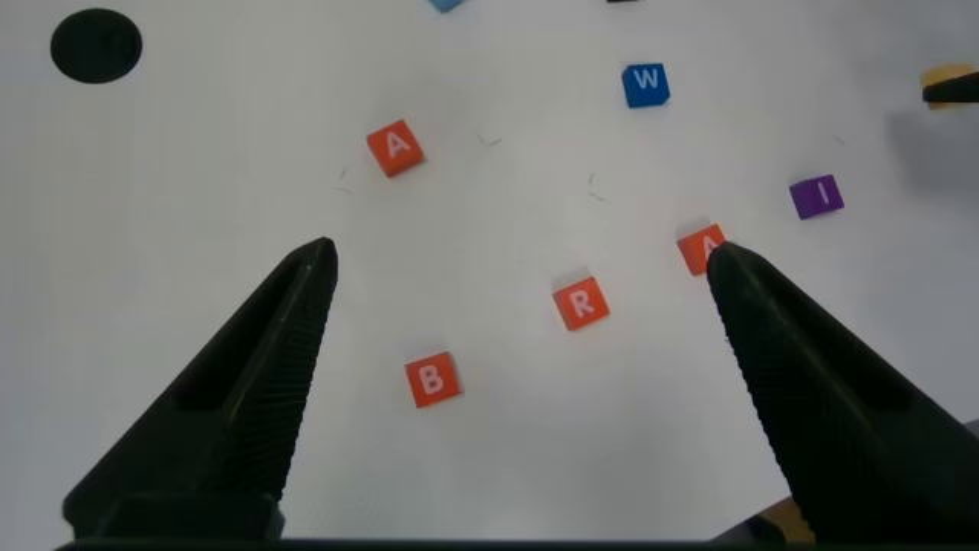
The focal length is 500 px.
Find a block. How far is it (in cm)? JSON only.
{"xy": [392, 143], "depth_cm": 34.7}
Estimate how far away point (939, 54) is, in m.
0.452
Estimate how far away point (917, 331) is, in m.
0.395
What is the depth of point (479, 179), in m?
0.368
